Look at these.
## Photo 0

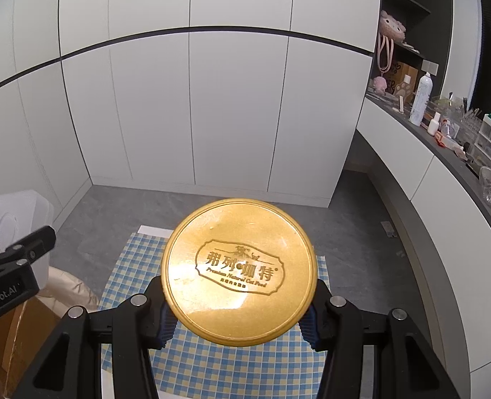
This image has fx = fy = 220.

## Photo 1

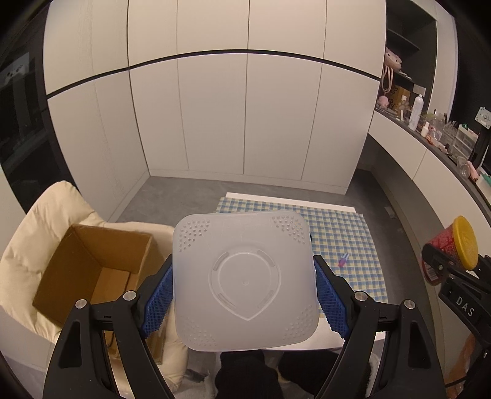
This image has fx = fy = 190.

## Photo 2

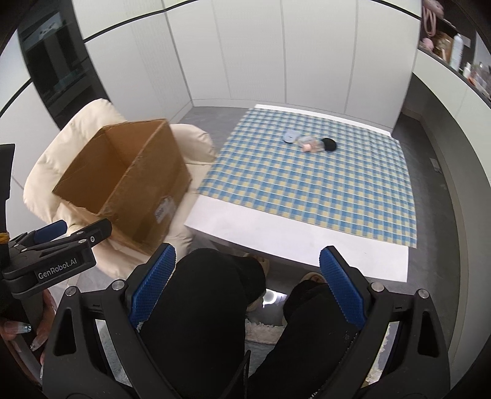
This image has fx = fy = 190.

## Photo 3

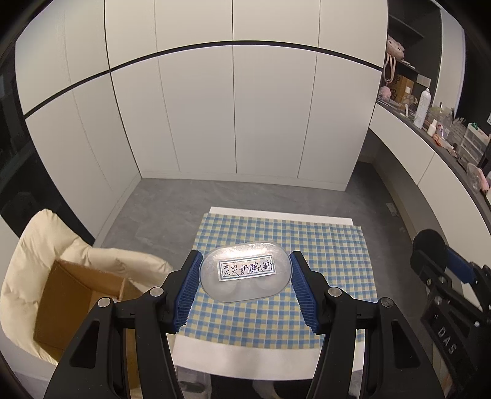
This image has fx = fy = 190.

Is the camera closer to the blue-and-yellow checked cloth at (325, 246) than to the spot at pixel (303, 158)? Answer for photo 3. yes
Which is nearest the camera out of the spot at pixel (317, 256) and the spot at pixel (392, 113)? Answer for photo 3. Measured from the camera, the closer of the spot at pixel (317, 256) and the spot at pixel (392, 113) is the spot at pixel (317, 256).
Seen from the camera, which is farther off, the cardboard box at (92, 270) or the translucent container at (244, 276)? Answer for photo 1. Between the translucent container at (244, 276) and the cardboard box at (92, 270), the one that lies farther from the camera is the cardboard box.
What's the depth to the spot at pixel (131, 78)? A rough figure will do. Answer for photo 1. Looking through the camera, the spot at pixel (131, 78) is about 98 cm away.
